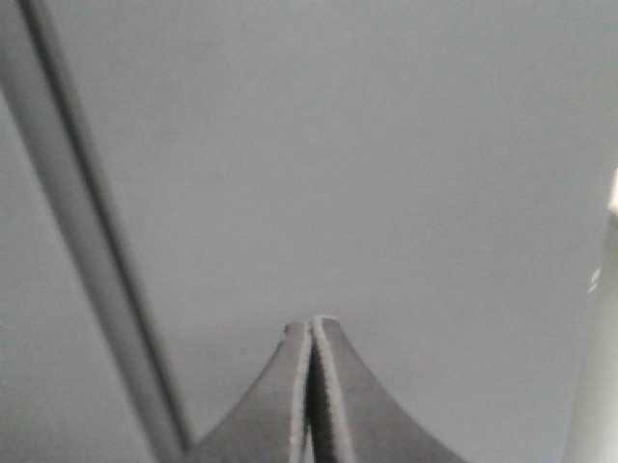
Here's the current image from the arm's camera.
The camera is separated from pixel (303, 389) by 85 mm.
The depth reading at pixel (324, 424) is 81 mm.
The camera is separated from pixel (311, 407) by 94 mm.
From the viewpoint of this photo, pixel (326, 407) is 81 mm away.
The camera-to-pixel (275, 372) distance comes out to 87 mm.
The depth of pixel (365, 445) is 65 mm.
